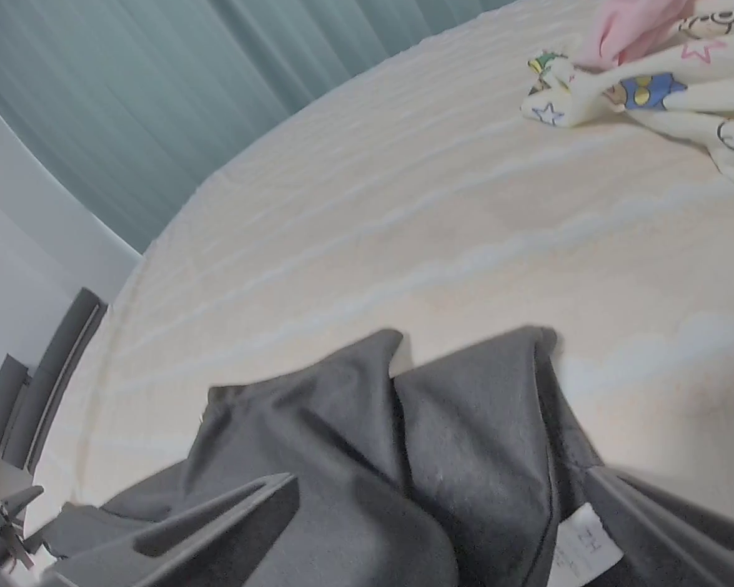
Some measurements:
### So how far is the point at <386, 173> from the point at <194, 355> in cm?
25.1 cm

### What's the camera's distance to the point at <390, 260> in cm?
20.6 cm

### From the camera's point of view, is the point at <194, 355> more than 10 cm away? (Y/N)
Y

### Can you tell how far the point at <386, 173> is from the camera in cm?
29.6 cm

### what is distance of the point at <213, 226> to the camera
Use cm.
60.0 cm

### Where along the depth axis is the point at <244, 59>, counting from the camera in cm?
122.1 cm

